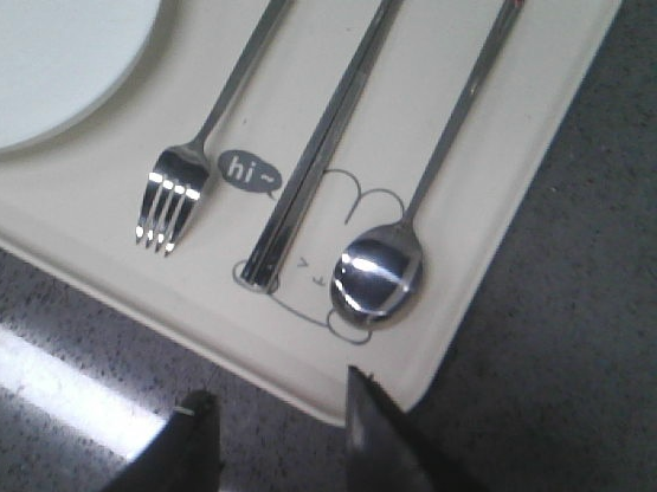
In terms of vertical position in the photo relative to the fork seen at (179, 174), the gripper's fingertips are further down.
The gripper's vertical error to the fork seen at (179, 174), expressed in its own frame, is 0.02 metres up.
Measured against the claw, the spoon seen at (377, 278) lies right.
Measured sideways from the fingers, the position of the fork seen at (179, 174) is 0.05 metres to the left.
